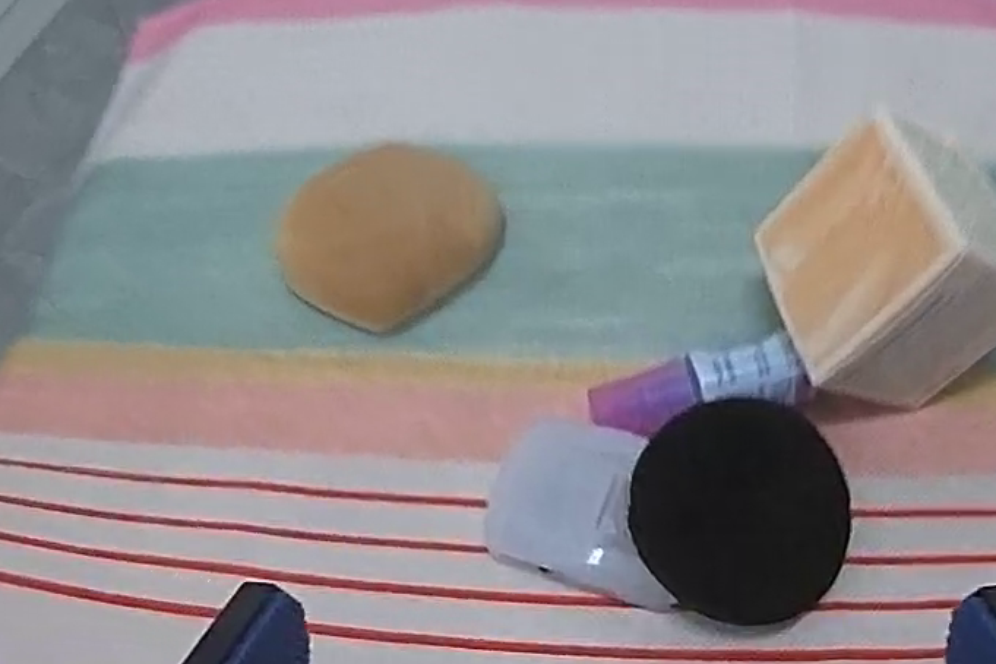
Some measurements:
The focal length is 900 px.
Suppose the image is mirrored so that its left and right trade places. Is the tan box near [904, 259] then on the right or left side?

left

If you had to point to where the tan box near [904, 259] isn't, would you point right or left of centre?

left

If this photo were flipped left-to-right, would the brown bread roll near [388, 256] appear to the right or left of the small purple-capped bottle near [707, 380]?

right

